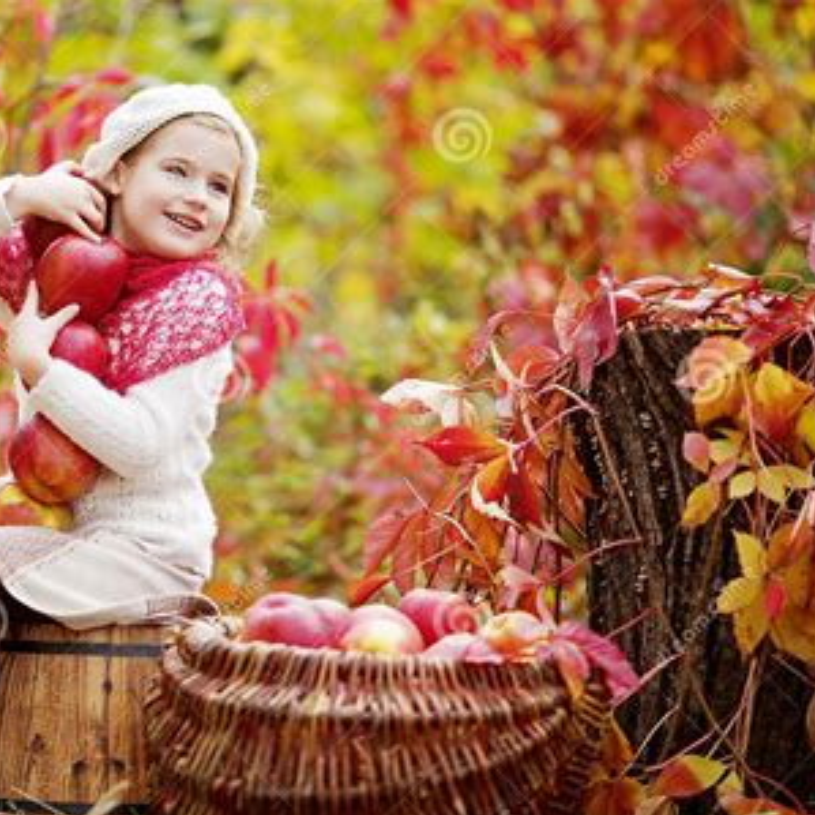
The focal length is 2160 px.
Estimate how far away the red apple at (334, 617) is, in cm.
302.9
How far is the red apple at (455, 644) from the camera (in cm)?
292.4
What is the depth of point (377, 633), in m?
2.949
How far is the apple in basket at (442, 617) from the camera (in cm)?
307.6
